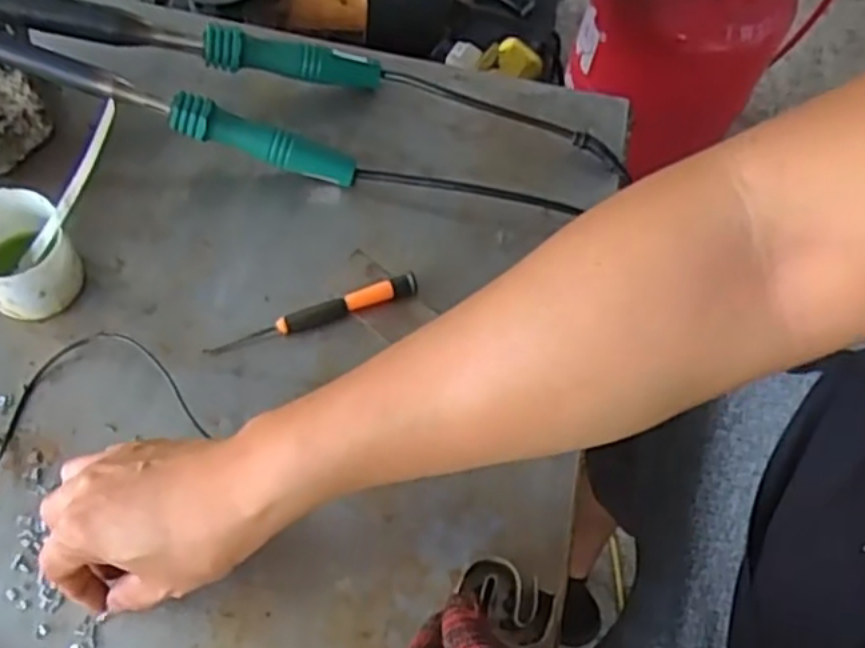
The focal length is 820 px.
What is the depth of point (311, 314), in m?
0.530
